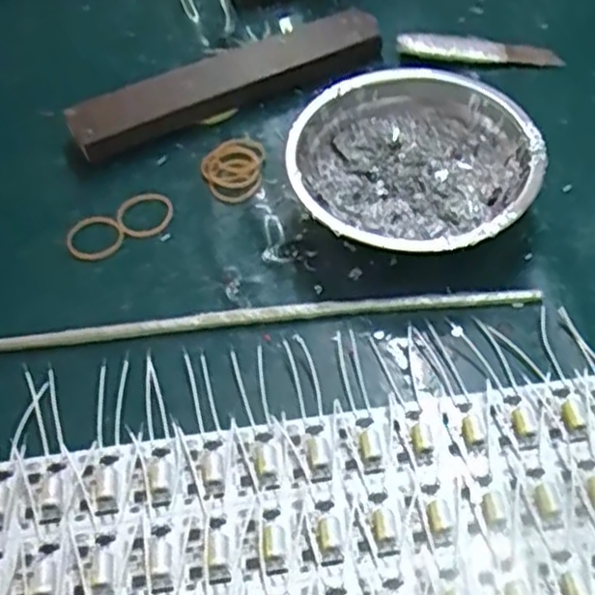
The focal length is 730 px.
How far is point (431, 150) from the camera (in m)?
0.367
